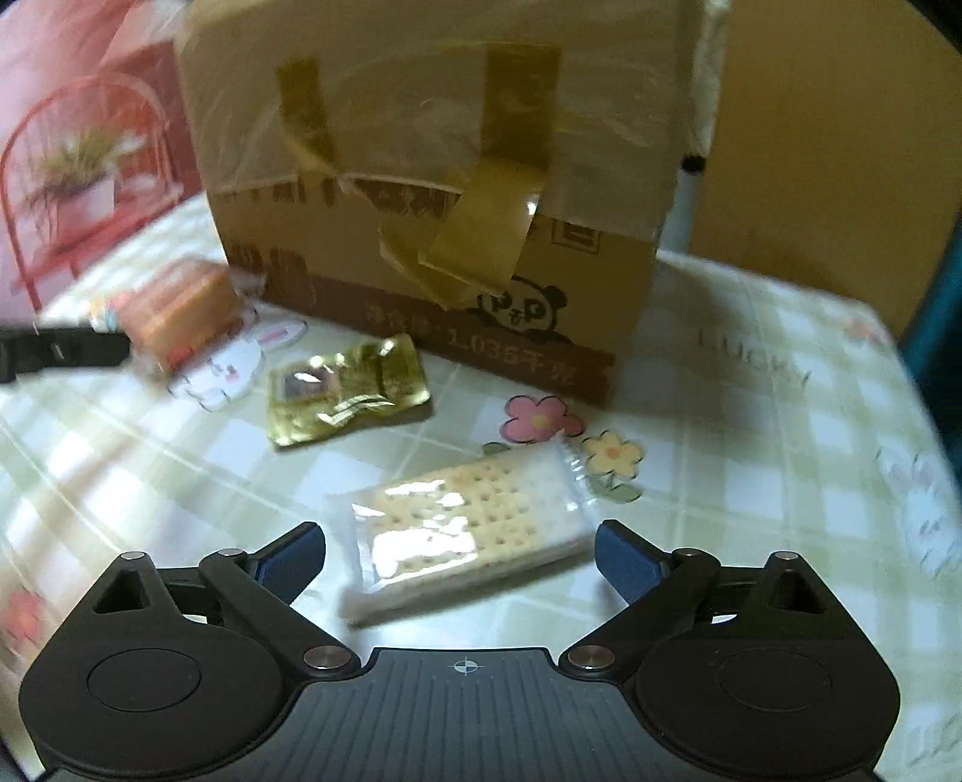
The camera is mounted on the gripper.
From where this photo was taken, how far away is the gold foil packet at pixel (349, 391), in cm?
24.6 cm
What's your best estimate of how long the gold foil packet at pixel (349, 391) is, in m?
0.093 m
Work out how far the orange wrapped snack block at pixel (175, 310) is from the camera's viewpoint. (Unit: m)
0.254 m
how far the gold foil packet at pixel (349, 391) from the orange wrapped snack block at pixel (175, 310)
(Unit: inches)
5.7 in
